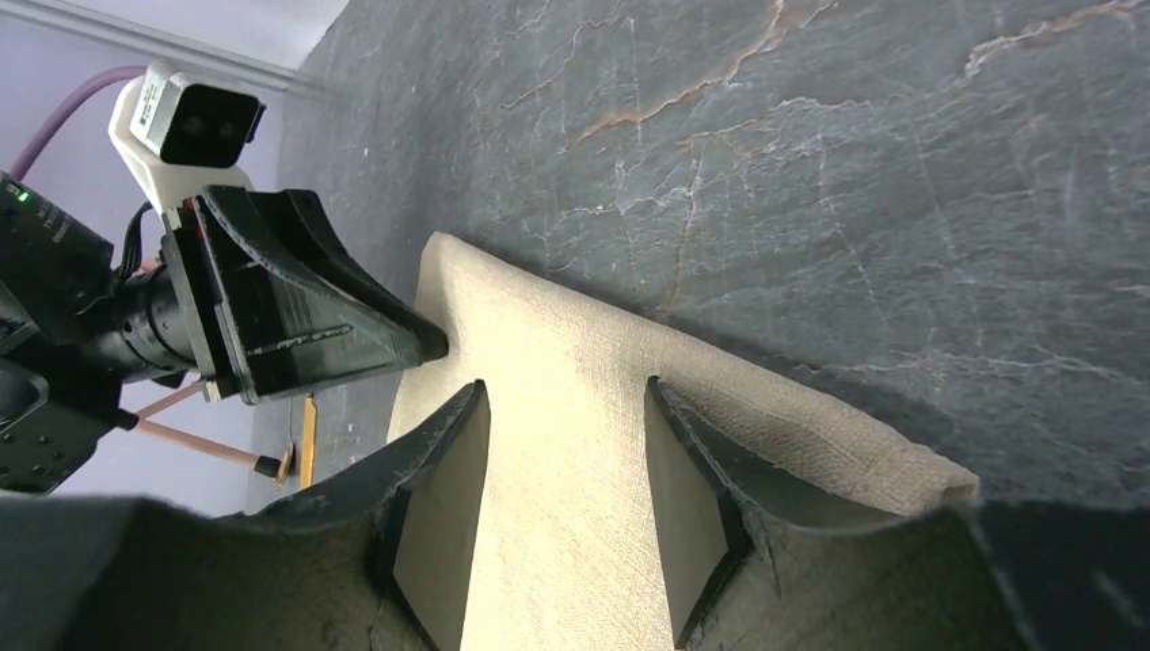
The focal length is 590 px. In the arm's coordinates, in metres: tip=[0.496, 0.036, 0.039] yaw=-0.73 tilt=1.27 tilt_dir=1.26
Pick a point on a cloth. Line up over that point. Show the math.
Cloth: pixel (564, 353)
Going straight down, the gripper lands at: (650, 396)
Offset right in the image: about -0.036 m
Offset up in the image: about 0.016 m
Image right, in the arm's axes = (cos(yaw), sin(yaw)) = (cos(-0.73), sin(-0.73)) = (0.745, -0.667)
Image up, in the arm's axes = (-sin(yaw), cos(yaw)) = (0.667, 0.745)
Move = offset right * image right + offset up * image up = -0.036 * (0.745, -0.667) + 0.016 * (0.667, 0.745) = (-0.016, 0.036) m
Target = tip + move = (0.496, 0.036) + (-0.016, 0.036) = (0.480, 0.072) m
Distance to move = sqrt((-0.016)^2 + 0.036^2) = 0.039 m
Lined up before the move (within 0.02 m)? 0.039 >= 0.02, so no
